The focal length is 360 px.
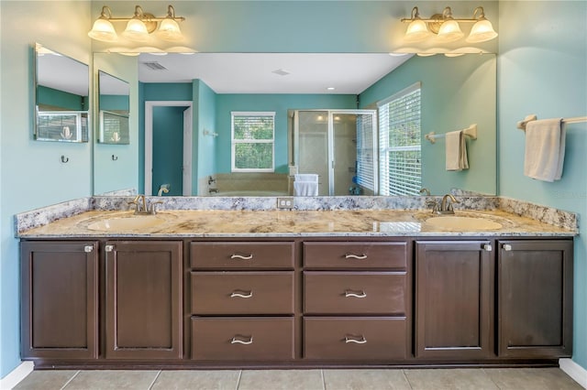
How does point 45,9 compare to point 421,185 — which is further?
point 421,185

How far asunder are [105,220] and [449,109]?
2.55 meters

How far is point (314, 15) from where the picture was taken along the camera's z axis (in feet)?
8.59

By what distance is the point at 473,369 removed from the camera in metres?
2.07

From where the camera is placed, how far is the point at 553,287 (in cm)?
201

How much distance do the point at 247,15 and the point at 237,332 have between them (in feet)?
7.07

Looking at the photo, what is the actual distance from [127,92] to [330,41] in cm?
154

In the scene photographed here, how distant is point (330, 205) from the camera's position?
2734mm

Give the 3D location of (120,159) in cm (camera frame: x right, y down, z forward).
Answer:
(-130, -27, 271)

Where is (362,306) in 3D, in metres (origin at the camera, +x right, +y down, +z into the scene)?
(0.38, 0.62, 2.01)

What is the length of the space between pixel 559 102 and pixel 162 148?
8.49ft

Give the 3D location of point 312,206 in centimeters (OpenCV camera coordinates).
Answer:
(14, 9, 273)

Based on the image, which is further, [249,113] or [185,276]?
[249,113]

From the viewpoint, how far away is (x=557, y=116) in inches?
82.3

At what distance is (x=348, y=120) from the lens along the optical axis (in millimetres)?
2697

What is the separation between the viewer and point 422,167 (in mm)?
2721

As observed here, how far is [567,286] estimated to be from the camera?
200 cm

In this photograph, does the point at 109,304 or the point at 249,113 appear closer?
the point at 109,304

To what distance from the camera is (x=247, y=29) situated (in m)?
2.62

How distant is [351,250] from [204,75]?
5.50 ft

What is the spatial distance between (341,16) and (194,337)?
2.35 meters
